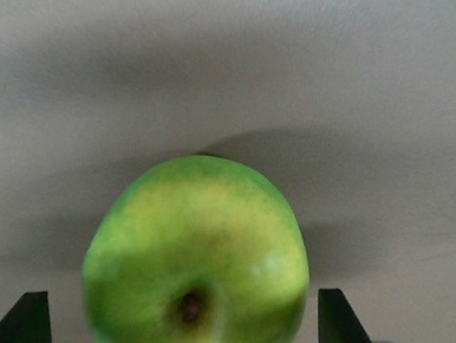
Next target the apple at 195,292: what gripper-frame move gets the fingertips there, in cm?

0.5 centimeters to the right, 1.3 centimeters up and 2.2 centimeters back

